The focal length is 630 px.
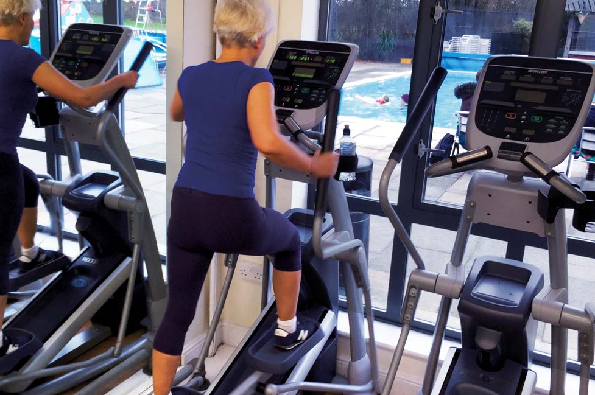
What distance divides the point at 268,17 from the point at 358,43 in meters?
1.17

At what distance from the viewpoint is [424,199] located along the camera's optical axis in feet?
10.3

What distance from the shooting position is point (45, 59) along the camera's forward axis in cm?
232

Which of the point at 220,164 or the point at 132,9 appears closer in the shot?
the point at 220,164

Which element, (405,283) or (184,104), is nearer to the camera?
(184,104)

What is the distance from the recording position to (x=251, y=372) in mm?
2532

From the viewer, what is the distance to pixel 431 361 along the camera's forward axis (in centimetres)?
247

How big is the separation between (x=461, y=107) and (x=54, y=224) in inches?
82.9

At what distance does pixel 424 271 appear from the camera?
7.53ft

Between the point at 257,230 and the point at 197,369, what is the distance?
3.51ft

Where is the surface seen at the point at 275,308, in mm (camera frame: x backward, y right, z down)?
(-2838, -100, 502)

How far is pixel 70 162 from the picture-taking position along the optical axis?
3040mm

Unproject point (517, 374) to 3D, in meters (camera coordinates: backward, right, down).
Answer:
(-2.37, 0.82, 0.66)

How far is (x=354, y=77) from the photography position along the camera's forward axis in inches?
128

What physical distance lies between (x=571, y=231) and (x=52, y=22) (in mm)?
2572

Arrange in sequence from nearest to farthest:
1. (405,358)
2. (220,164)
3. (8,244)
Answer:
(220,164) → (8,244) → (405,358)

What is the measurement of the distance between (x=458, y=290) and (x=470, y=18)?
130 cm

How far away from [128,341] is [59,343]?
447 mm

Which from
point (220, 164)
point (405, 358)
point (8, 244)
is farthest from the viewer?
point (405, 358)

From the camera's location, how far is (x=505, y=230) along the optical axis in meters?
2.97

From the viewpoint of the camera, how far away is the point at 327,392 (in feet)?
9.82

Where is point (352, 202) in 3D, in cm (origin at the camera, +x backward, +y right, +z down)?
(-330, 29, 3)

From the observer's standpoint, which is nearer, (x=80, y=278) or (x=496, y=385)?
(x=496, y=385)
